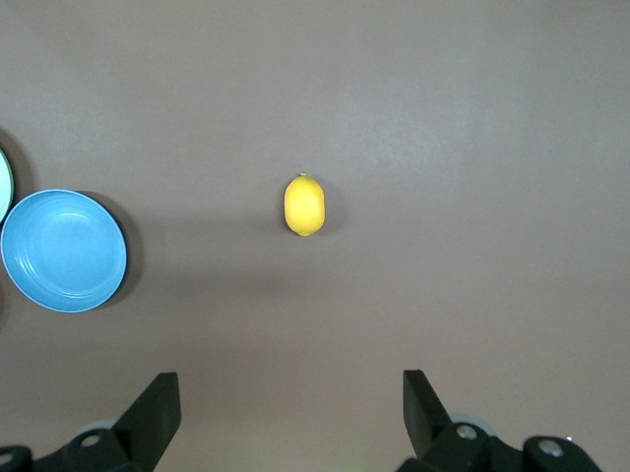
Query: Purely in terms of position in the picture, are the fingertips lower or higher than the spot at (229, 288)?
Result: Lower
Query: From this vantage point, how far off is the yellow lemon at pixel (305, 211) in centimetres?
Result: 54.5 centimetres
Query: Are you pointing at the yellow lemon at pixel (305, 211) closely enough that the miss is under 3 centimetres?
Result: Nope
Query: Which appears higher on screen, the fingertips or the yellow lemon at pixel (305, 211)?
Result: The yellow lemon at pixel (305, 211)
